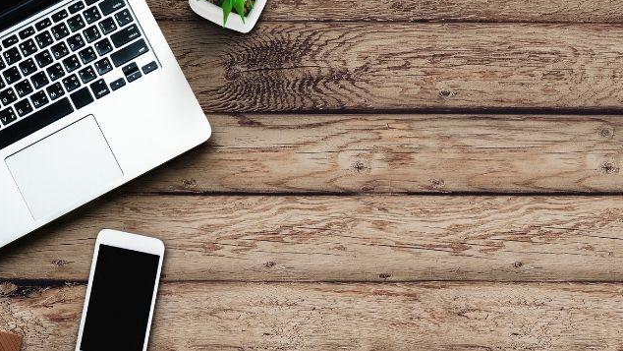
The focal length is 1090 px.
Report the depth value at the laptop trackpad. (in mm) -> Depth: 1136 mm.
Estimate, in the real 3D scene, the distance from the surface at column 522, row 1 to the laptop keyboard at column 21, row 83. (in mm) -> Straight line: 546 mm.
Depth reading at the phone screen at column 120, row 300 (mm)? -> The depth is 1158 mm.
Compute the depth of the laptop keyboard in camera coordinates. (in mm) -> 1120 mm from the camera.
More than 900 mm between the camera and the surface at column 47, row 240? -> yes
